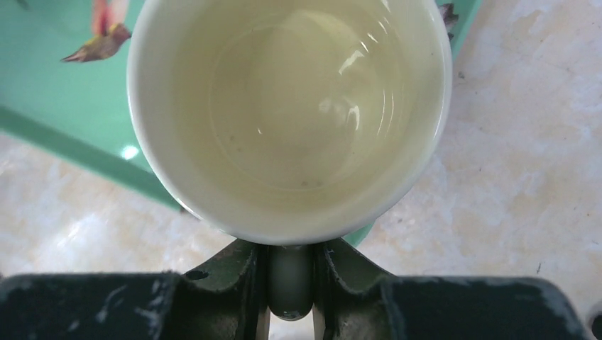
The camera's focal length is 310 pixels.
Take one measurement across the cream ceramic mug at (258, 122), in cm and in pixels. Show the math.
Actual size: about 8.8 cm
Opposite edges: (133, 122), (444, 122)
Apparent size = 444 - 133 = 311 px
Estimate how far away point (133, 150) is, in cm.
22.0
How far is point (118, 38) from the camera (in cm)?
20.0
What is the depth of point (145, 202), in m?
0.234
